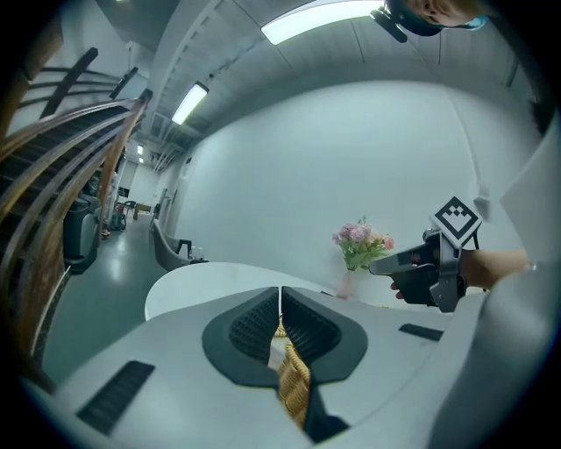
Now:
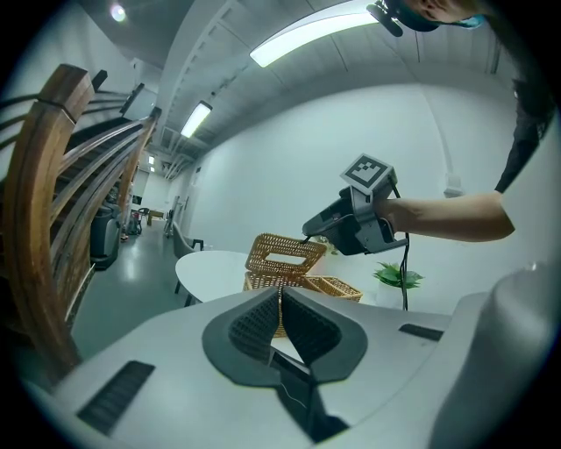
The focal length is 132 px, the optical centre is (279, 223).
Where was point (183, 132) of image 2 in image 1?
[174, 119]
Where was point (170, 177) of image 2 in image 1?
[159, 169]
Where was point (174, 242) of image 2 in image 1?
[155, 245]
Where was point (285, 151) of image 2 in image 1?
[294, 139]
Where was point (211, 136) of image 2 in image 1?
[205, 124]
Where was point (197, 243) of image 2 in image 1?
[184, 244]
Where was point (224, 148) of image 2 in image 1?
[219, 137]
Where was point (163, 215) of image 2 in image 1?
[150, 209]
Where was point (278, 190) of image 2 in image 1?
[286, 185]
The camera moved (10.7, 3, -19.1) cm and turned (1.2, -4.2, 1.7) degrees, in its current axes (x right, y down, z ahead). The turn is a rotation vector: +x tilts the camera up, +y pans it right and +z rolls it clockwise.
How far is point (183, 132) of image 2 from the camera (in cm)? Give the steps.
In image 1: (174, 119)
Lens distortion: too large to triangulate
Depth by eye ≈ 202.0 cm
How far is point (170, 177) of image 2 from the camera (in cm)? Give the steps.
In image 1: (159, 169)
Lens distortion: too large to triangulate
Depth by eye ≈ 371.8 cm
